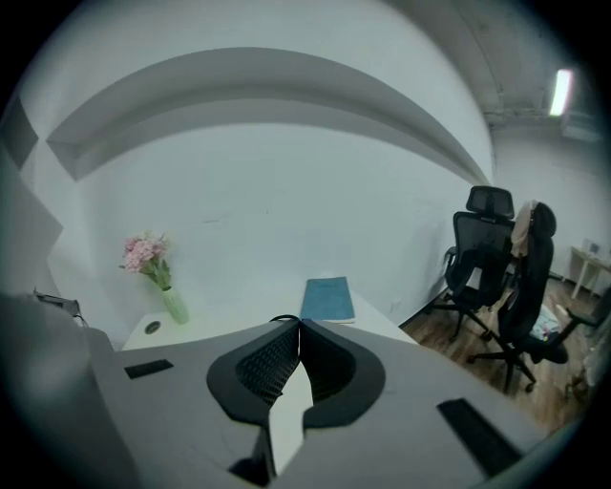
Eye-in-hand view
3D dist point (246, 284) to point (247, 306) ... 0.075 meters
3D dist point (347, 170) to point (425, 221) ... 0.659 meters
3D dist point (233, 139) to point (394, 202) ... 0.695 meters
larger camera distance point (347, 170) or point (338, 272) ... point (338, 272)
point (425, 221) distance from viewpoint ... 0.740 meters
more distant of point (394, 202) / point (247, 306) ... point (394, 202)
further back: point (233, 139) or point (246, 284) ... point (246, 284)
